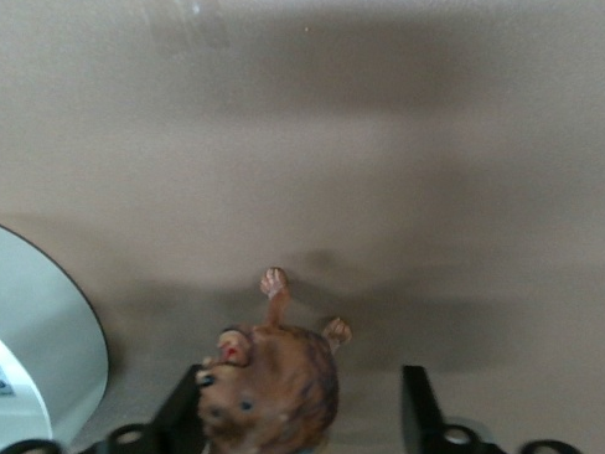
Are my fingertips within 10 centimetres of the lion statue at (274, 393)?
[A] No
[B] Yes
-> [B] Yes
